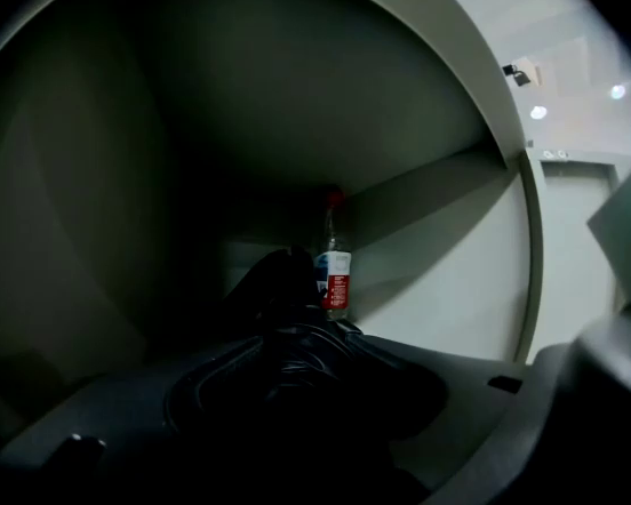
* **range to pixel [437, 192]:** 16 cm.
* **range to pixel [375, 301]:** 23 cm.
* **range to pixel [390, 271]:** 22 cm.
